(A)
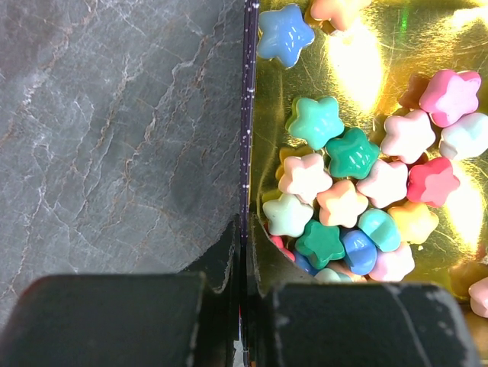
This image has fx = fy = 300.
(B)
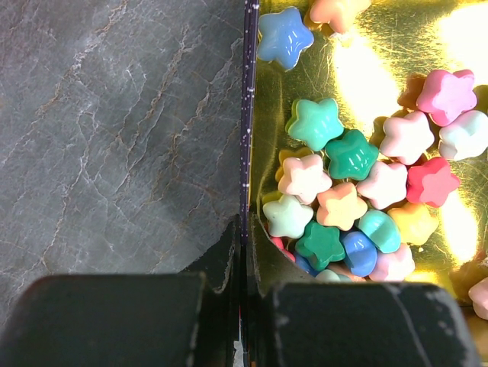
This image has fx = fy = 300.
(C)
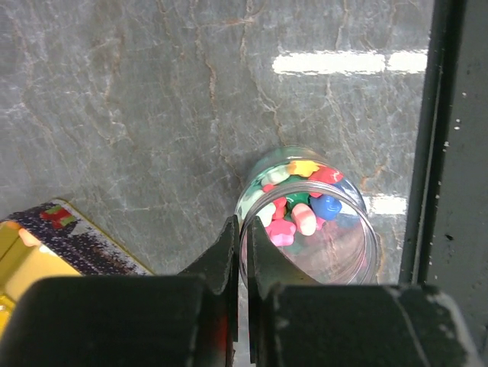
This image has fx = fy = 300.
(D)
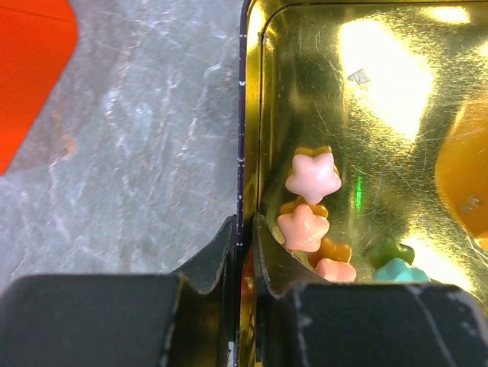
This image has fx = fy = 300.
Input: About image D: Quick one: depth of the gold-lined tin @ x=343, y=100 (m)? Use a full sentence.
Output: From the lens, the gold-lined tin @ x=343, y=100 is about 0.146 m away.
